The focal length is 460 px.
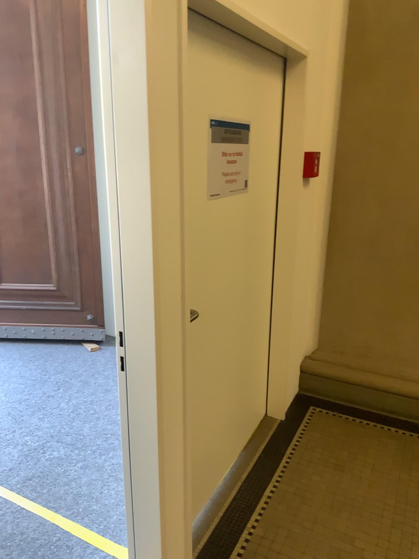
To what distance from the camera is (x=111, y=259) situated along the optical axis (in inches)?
51.5

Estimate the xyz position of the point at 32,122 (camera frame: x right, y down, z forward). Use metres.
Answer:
(-1.23, -1.06, 3.25)

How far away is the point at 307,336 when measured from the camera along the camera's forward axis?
3125mm

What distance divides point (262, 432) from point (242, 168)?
1.51 m

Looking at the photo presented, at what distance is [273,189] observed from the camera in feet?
7.77

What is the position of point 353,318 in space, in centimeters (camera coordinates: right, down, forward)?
(91, 29, 293)

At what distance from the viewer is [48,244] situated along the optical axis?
3.50m

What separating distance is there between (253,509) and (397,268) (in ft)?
5.09

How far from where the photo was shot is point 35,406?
113 inches

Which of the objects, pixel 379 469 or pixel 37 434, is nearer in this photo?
pixel 379 469

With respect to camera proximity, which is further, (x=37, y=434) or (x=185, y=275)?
(x=37, y=434)

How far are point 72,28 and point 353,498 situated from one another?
3.25 metres

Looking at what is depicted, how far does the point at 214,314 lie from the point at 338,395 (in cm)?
146

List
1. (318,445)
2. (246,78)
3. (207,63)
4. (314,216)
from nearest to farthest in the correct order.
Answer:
(207,63), (246,78), (318,445), (314,216)

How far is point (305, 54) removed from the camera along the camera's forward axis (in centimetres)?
218

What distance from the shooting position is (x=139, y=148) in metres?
1.15

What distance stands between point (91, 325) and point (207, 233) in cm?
218

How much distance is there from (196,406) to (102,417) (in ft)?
3.55

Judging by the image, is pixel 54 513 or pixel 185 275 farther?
pixel 54 513

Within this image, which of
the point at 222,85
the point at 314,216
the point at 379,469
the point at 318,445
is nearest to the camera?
the point at 222,85

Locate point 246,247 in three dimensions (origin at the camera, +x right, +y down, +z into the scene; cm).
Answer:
(18, -12, 218)

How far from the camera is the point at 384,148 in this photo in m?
2.61

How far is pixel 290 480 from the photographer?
2281 millimetres
